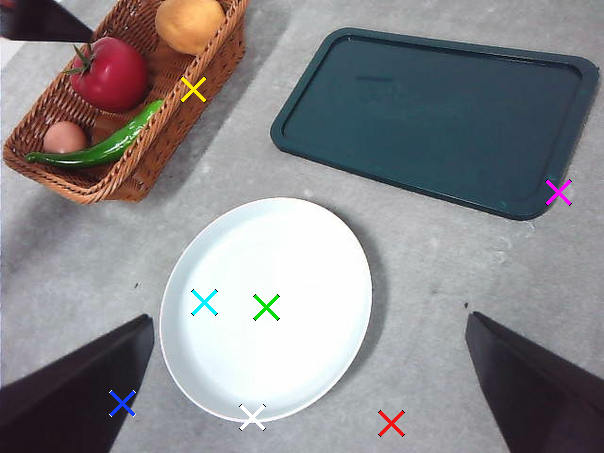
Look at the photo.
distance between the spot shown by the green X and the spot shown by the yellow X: 9.9 in.
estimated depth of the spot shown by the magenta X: 12.9 in.
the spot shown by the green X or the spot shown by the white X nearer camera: The spot shown by the white X.
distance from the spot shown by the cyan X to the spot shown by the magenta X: 11.9 in.
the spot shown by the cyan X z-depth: 14.8 in.
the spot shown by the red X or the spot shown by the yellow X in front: The spot shown by the red X.
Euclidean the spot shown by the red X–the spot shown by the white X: 3.9 in.
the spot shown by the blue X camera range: 4.2 in.
